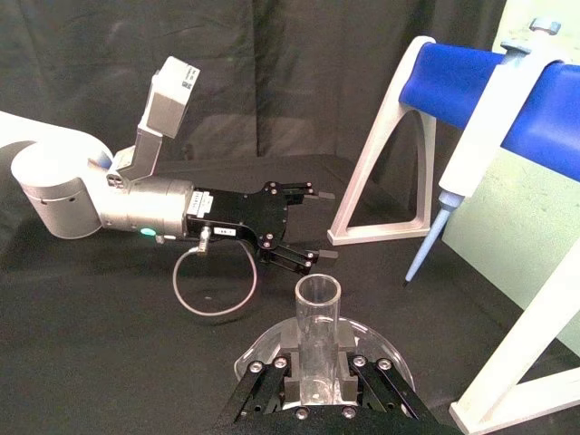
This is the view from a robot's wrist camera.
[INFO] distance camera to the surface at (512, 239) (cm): 75.3
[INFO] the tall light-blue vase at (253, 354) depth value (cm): No tall light-blue vase in view.
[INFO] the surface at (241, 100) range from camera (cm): 71.7
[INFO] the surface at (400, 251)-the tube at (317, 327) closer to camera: tube at (317, 327)
